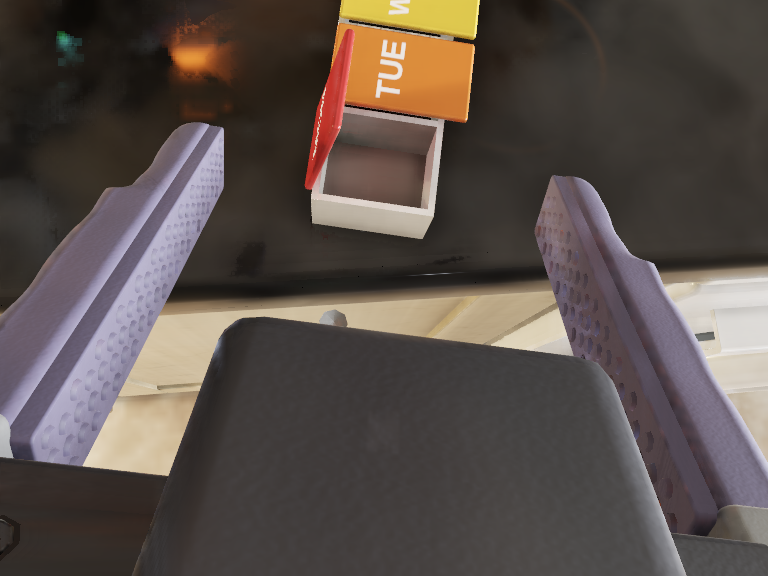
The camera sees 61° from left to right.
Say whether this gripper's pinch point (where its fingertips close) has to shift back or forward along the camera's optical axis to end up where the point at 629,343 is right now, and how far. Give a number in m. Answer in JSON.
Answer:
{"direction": "back", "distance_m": 0.056}

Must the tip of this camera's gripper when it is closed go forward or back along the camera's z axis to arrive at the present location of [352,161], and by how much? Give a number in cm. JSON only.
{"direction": "forward", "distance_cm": 6.1}

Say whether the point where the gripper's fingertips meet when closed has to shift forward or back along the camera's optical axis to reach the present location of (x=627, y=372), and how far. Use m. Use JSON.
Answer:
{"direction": "back", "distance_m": 0.059}

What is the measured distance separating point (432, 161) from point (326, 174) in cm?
3.9

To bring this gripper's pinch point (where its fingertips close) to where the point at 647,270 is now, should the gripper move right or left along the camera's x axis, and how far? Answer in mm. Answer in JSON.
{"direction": "right", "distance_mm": 52}

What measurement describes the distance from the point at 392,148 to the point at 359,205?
1.47 inches

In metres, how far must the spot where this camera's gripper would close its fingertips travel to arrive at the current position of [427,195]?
0.04

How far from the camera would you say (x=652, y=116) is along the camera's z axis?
0.24 metres

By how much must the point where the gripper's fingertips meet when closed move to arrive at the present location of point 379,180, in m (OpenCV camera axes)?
(-0.002, -0.010, 0.061)

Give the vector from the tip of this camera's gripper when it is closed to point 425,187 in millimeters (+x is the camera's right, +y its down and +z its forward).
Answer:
(13, -7, 53)

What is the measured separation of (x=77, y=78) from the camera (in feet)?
0.75

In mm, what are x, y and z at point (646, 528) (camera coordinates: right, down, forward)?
(16, 14, 40)

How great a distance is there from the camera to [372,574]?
3.4cm

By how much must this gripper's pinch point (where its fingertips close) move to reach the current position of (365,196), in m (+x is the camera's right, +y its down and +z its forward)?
(-0.007, -0.004, 0.059)

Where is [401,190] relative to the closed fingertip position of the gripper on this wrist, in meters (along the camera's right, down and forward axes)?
(0.006, -0.007, 0.060)

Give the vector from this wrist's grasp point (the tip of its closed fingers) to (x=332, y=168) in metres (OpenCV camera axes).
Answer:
(-0.018, -0.014, 0.060)

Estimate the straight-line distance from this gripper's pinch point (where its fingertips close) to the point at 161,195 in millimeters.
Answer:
59

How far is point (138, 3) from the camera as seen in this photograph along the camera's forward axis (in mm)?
236

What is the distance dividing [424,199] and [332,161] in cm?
3.6

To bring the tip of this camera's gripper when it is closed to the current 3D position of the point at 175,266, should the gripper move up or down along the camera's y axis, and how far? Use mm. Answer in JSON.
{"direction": "down", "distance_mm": 23}
